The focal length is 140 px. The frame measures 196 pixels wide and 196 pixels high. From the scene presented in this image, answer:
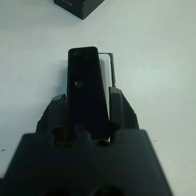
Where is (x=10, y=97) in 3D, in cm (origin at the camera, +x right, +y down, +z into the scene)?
(-9.5, -0.1, 14.9)

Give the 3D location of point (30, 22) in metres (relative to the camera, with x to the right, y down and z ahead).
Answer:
(-0.090, -0.101, 0.185)

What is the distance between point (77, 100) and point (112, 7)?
17.7 cm

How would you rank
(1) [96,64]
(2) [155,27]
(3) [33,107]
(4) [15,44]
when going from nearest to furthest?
(1) [96,64] → (3) [33,107] → (4) [15,44] → (2) [155,27]

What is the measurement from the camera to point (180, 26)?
0.696 feet

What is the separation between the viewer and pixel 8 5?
0.19m

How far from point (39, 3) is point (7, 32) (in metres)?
0.07

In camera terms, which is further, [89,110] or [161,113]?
[161,113]

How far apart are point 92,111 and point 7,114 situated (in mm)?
102

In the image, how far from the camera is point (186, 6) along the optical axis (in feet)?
0.75

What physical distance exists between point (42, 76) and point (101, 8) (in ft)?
0.44

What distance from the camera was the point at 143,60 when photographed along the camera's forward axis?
186 mm

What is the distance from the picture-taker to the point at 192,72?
0.19 meters

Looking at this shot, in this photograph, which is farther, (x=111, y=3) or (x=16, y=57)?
(x=111, y=3)

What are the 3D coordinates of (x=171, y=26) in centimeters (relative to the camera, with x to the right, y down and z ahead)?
(10.4, -10.2, 21.0)

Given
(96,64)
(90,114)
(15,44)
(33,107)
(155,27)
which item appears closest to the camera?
(90,114)

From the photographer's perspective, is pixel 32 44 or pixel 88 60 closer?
pixel 88 60

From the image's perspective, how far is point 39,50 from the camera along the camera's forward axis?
17.2cm

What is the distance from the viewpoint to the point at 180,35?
20.7 centimetres

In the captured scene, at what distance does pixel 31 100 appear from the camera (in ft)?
0.49

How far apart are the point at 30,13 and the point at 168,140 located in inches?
9.20

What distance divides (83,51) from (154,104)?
0.325 ft

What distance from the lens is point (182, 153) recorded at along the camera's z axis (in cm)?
15.1
